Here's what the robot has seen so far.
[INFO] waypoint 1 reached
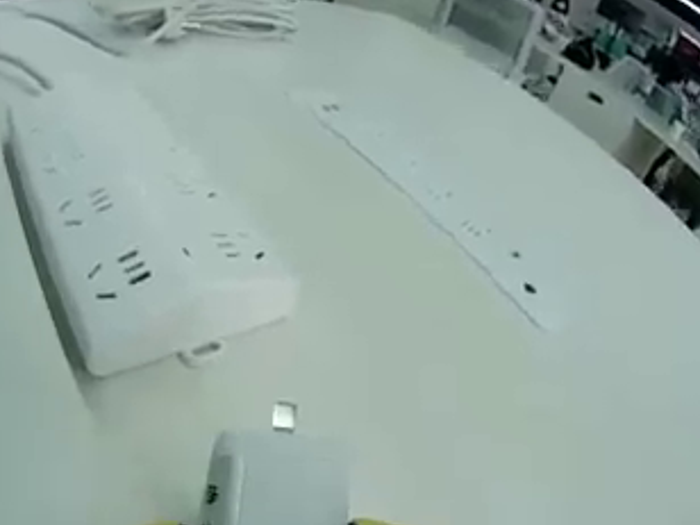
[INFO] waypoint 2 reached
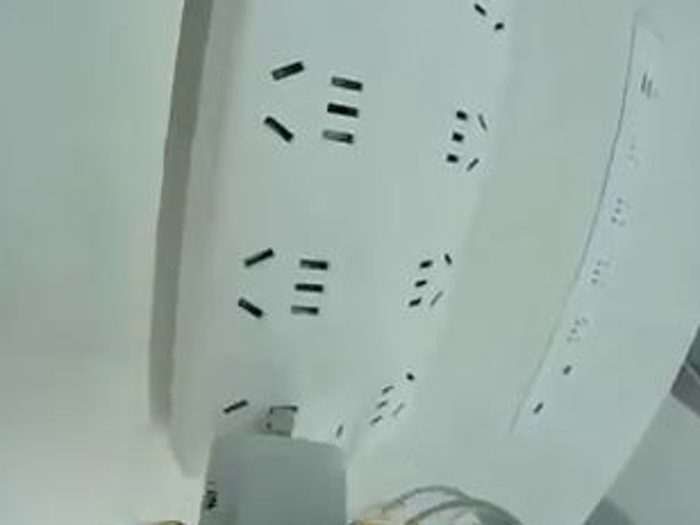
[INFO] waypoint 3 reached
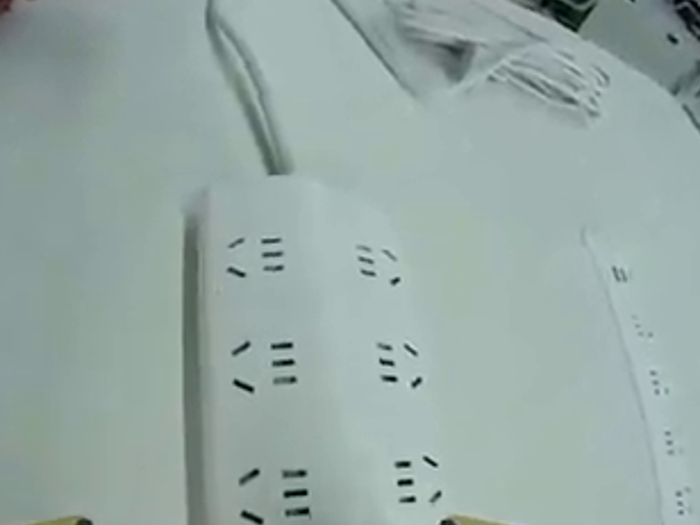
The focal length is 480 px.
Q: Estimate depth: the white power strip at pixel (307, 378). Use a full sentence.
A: Looking through the camera, the white power strip at pixel (307, 378) is about 16.6 cm away.
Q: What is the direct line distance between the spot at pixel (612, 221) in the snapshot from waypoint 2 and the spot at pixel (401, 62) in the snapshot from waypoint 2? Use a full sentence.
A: Between the spot at pixel (612, 221) in the snapshot from waypoint 2 and the spot at pixel (401, 62) in the snapshot from waypoint 2, the distance is 23.1 cm.
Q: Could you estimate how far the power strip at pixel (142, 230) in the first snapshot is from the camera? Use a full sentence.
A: The depth of the power strip at pixel (142, 230) in the first snapshot is 18.3 cm.
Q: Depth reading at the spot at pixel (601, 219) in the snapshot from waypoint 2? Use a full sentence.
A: The range from the camera to the spot at pixel (601, 219) in the snapshot from waypoint 2 is 27.0 cm.
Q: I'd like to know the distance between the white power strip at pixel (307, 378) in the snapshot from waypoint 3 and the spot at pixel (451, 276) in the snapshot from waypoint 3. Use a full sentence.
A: Going straight from the white power strip at pixel (307, 378) in the snapshot from waypoint 3 to the spot at pixel (451, 276) in the snapshot from waypoint 3 covers 11.9 cm.
